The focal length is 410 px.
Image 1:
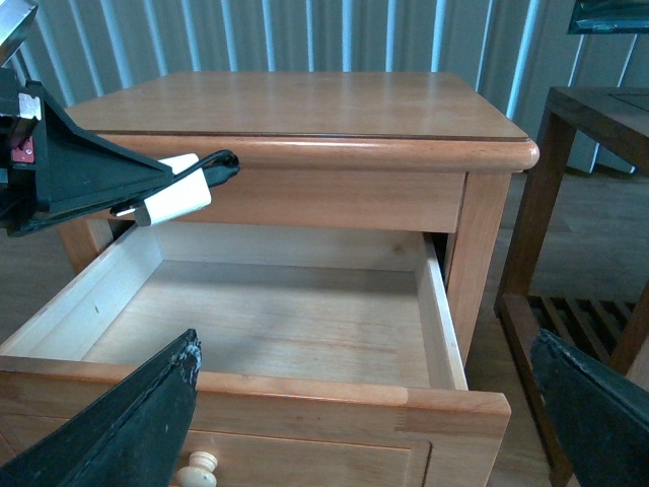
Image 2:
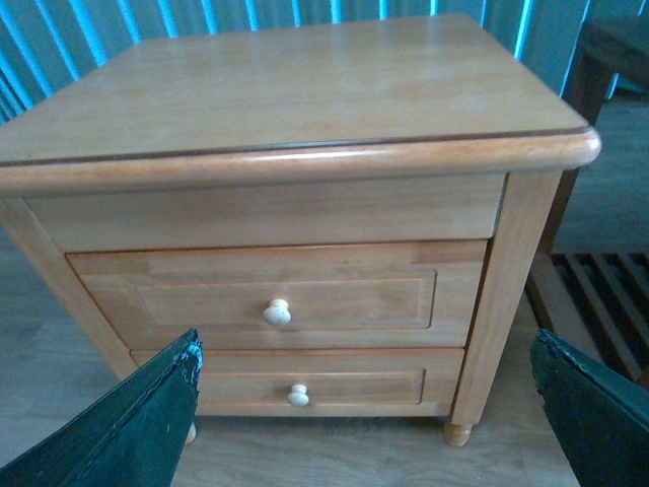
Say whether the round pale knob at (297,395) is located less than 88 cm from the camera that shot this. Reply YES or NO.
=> YES
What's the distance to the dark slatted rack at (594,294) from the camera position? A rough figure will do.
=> 71 cm or so.
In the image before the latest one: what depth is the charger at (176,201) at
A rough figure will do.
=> Looks like 22 cm.
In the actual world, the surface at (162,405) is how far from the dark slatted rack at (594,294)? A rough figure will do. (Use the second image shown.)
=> ~81 cm
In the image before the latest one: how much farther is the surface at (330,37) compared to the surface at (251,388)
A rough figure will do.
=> Looks like 118 cm.
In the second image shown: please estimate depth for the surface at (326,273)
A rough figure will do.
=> Roughly 36 cm from the viewpoint.
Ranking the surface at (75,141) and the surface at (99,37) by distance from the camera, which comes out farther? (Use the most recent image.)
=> The surface at (99,37), I'd say.
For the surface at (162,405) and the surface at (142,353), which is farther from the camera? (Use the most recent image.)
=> The surface at (142,353) is the more distant one.
